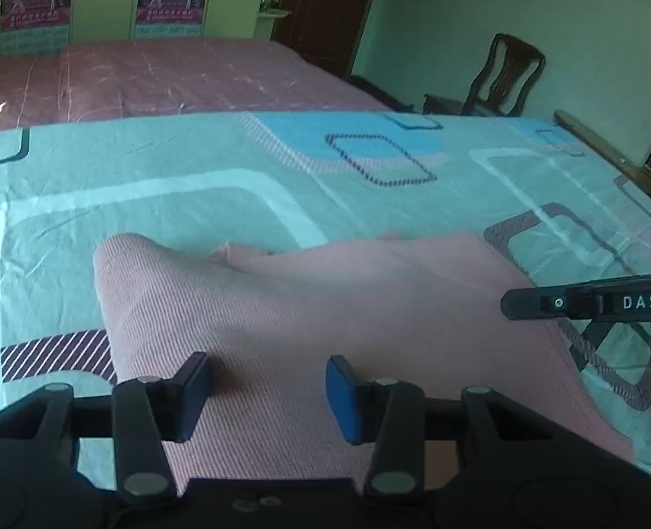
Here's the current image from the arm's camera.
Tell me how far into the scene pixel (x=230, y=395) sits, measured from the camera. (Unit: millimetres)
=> 141
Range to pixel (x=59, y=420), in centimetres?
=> 7.0
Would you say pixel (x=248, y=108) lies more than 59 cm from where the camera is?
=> yes
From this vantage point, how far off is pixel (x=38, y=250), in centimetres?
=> 21.5
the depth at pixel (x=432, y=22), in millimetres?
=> 2639
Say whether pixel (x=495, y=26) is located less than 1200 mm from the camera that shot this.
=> no
